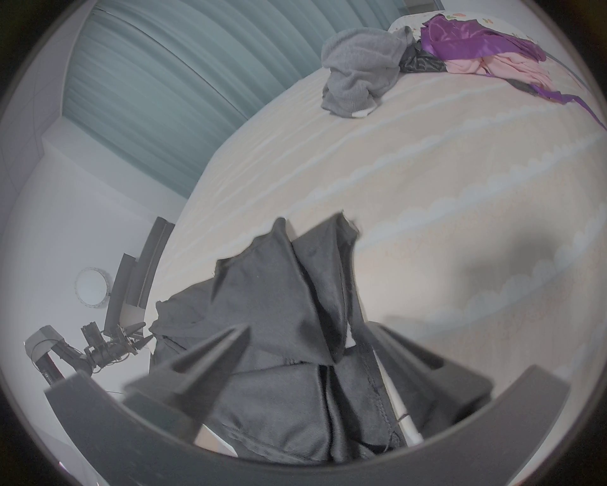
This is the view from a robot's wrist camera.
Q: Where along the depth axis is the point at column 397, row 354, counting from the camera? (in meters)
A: 0.064
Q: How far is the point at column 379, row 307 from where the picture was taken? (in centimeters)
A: 10.8
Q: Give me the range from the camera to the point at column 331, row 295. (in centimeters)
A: 12.2
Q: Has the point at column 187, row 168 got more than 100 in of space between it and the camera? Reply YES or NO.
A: NO
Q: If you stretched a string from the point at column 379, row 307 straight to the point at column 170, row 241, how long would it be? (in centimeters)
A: 101.3
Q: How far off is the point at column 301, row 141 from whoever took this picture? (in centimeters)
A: 27.9
